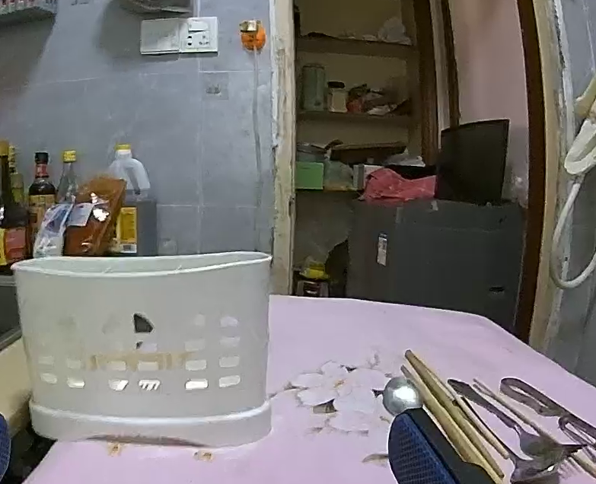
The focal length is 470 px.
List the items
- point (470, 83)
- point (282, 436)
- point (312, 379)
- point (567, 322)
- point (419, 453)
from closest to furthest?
point (419, 453)
point (282, 436)
point (312, 379)
point (567, 322)
point (470, 83)

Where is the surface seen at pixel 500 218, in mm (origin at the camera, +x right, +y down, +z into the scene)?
(688, -89, 1471)

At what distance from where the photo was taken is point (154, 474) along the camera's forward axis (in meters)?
0.258

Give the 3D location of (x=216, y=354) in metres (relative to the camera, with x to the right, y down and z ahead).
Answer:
(-0.053, 0.075, 0.301)

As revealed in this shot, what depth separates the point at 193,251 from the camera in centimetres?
101.1

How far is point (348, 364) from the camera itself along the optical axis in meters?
0.463

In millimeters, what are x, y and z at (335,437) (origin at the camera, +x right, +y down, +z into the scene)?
(32, 141, 321)

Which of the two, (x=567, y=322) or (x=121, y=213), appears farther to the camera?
(x=567, y=322)

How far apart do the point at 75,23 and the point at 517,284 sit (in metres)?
1.535

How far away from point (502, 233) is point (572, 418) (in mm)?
1253

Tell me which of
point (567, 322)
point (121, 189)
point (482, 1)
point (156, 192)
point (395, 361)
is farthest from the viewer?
point (482, 1)

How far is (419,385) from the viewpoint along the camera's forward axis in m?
0.426

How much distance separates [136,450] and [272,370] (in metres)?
0.184

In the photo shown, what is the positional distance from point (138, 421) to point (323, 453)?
131 millimetres

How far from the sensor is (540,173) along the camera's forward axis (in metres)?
1.135

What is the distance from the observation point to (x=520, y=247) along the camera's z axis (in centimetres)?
148.3

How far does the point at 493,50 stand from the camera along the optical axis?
1.638m

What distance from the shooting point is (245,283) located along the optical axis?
305mm

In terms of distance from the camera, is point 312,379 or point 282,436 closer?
point 282,436

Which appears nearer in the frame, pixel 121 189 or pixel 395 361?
pixel 395 361

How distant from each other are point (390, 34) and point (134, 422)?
2346 millimetres

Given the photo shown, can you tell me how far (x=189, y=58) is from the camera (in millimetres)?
959

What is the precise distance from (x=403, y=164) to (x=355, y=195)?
0.925ft
